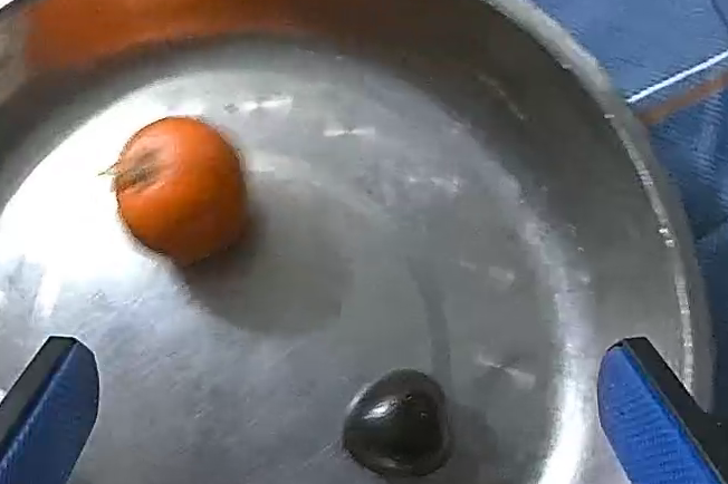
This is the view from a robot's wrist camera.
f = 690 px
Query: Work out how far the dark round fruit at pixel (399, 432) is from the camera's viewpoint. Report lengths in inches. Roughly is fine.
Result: The camera is 6 inches from the dark round fruit at pixel (399, 432).
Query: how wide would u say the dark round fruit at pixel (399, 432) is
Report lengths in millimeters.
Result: That'd be about 24 millimeters.
